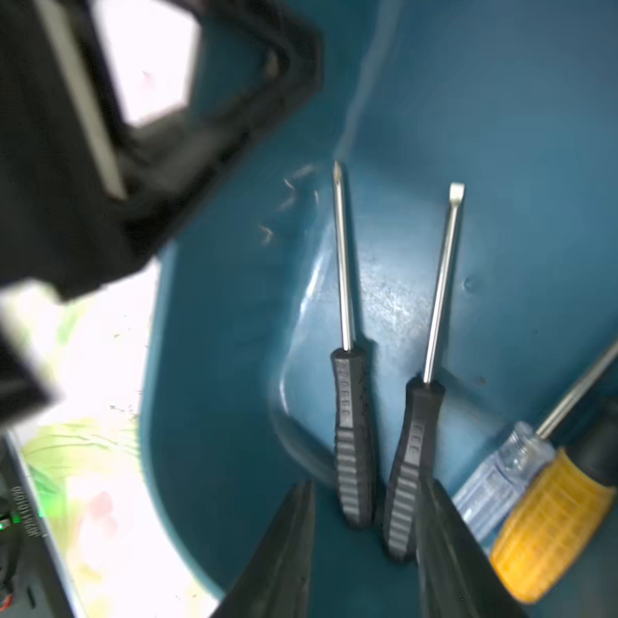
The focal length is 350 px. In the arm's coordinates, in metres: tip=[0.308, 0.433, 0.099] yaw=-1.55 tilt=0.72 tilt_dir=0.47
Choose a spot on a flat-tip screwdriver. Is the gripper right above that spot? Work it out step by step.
Flat-tip screwdriver: pixel (412, 444)
Going straight down, the gripper lands at: (401, 462)
Gap right in the picture: about 0.005 m
Gap up in the picture: about 0.007 m
Picture right, in the arm's axes = (cos(yaw), sin(yaw)) = (cos(-1.55), sin(-1.55)) = (0.021, -1.000)
Picture up, in the arm's axes = (-sin(yaw), cos(yaw)) = (1.000, 0.021)
Move = gap right * picture right + gap up * picture up = 0.005 * (0.021, -1.000) + 0.007 * (1.000, 0.021) = (0.007, -0.005) m
Goal = tip + move = (0.308, 0.433) + (0.007, -0.005) = (0.315, 0.428) m
Length of the move = sqrt(0.007^2 + (-0.005)^2) = 0.009 m
Lined up (within 0.02 m)? 0.009 < 0.02, so yes
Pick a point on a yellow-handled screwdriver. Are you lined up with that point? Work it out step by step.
Yellow-handled screwdriver: pixel (562, 508)
Going straight down, the gripper lands at: (401, 462)
Gap right in the picture: about 0.055 m
Gap up in the picture: about -0.008 m
Picture right, in the arm's axes = (cos(yaw), sin(yaw)) = (cos(-1.55), sin(-1.55)) = (0.021, -1.000)
Picture up, in the arm's axes = (-sin(yaw), cos(yaw)) = (1.000, 0.021)
Move = gap right * picture right + gap up * picture up = 0.055 * (0.021, -1.000) + (-0.008) * (1.000, 0.021) = (-0.007, -0.055) m
Goal = tip + move = (0.308, 0.433) + (-0.007, -0.055) = (0.301, 0.378) m
Length of the move = sqrt((-0.007)^2 + (-0.055)^2) = 0.055 m
Lined up (within 0.02 m)? 0.055 >= 0.02, so no
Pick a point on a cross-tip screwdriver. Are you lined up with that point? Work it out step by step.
Cross-tip screwdriver: pixel (353, 427)
Going straight down, the gripper lands at: (401, 462)
Gap right in the picture: about -0.019 m
Gap up in the picture: about 0.011 m
Picture right, in the arm's axes = (cos(yaw), sin(yaw)) = (cos(-1.55), sin(-1.55)) = (0.021, -1.000)
Picture up, in the arm's axes = (-sin(yaw), cos(yaw)) = (1.000, 0.021)
Move = gap right * picture right + gap up * picture up = -0.019 * (0.021, -1.000) + 0.011 * (1.000, 0.021) = (0.011, 0.019) m
Goal = tip + move = (0.308, 0.433) + (0.011, 0.019) = (0.319, 0.452) m
Length of the move = sqrt(0.011^2 + 0.019^2) = 0.022 m
Lined up (within 0.02 m)? 0.022 >= 0.02, so no
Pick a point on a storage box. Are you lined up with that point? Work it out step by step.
Storage box: pixel (566, 134)
Going straight down, the gripper lands at: (401, 462)
Gap right in the picture: about 0.062 m
Gap up in the picture: about 0.105 m
Picture right, in the arm's axes = (cos(yaw), sin(yaw)) = (cos(-1.55), sin(-1.55)) = (0.021, -1.000)
Picture up, in the arm's axes = (-sin(yaw), cos(yaw)) = (1.000, 0.021)
Move = gap right * picture right + gap up * picture up = 0.062 * (0.021, -1.000) + 0.105 * (1.000, 0.021) = (0.106, -0.060) m
Goal = tip + move = (0.308, 0.433) + (0.106, -0.060) = (0.414, 0.373) m
Length of the move = sqrt(0.106^2 + (-0.060)^2) = 0.122 m
Lined up (within 0.02 m)? 0.122 >= 0.02, so no
